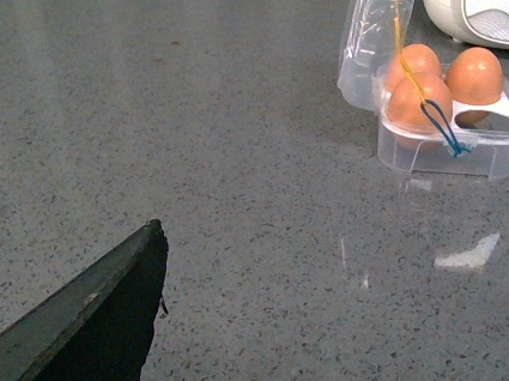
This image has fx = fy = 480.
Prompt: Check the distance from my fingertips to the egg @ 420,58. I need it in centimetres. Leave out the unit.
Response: 25.8

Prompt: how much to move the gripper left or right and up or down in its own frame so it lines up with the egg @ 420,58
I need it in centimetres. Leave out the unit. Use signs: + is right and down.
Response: (6.5, 5.1)

